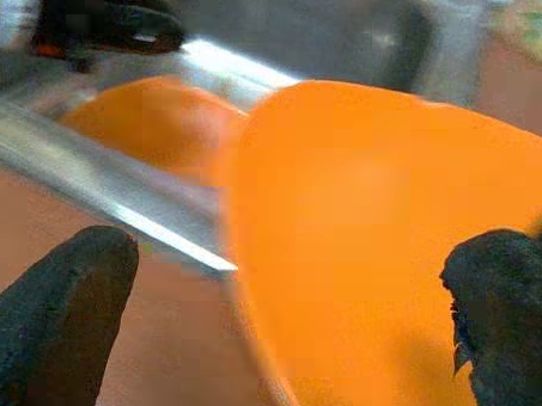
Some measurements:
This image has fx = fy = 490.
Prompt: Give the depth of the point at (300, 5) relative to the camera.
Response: Around 51.4 cm.

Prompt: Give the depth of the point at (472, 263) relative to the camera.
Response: Around 9.3 cm.

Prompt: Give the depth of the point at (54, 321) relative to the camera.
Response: Around 6.6 cm.

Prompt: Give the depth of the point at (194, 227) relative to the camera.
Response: Around 18.4 cm.

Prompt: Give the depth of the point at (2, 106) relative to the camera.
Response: Around 20.8 cm.

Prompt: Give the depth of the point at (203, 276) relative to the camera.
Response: Around 17.1 cm.

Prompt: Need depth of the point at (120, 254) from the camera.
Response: The camera is 9.3 cm from the point at (120, 254).

